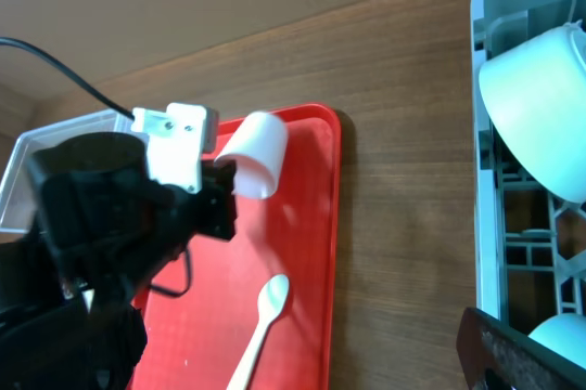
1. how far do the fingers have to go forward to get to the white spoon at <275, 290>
Roughly 23.6 cm.
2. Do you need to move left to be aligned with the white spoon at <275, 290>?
Yes.
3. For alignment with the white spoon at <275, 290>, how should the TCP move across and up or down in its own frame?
2.6 cm to the left; 18.7 cm down.
